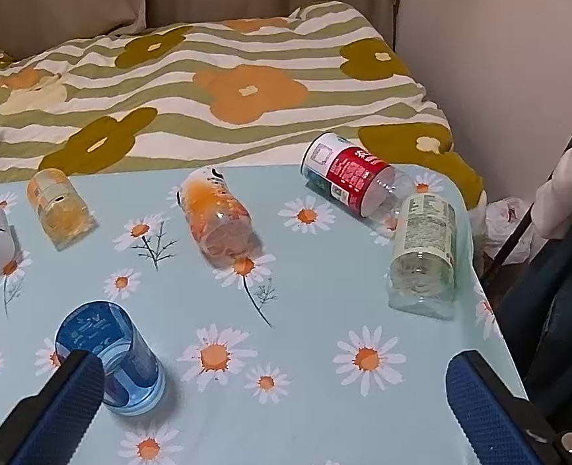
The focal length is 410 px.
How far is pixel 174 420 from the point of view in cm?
30.4

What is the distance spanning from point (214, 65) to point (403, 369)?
975 millimetres

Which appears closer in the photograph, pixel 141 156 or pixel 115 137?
pixel 141 156

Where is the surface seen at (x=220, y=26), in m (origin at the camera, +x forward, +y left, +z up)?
(1.278, 0.224, 0.720)

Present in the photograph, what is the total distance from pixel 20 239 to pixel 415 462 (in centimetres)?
50.3

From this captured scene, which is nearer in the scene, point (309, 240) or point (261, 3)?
point (309, 240)

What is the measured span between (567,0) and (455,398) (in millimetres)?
825

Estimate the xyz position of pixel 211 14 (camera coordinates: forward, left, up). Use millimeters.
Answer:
(1447, 292, 877)

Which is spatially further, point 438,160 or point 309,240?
point 438,160

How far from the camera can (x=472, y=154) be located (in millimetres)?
1033

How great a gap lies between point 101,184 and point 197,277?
0.706 feet

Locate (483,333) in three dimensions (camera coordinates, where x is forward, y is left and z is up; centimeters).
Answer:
(31.1, -17.0, -8.6)

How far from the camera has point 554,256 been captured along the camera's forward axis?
0.304m

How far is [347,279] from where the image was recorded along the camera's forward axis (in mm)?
404

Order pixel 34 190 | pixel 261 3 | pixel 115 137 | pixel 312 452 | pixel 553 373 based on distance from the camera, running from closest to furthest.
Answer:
pixel 312 452 < pixel 553 373 < pixel 34 190 < pixel 115 137 < pixel 261 3

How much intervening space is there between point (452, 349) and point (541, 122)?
635 mm

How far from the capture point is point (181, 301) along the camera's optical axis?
386mm

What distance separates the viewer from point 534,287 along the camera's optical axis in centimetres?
33.3

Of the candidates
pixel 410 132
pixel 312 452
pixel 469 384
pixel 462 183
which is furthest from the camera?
pixel 410 132

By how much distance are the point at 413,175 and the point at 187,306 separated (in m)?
0.328

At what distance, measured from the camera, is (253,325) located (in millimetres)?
369

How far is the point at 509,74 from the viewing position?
802 mm

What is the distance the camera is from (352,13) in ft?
4.133
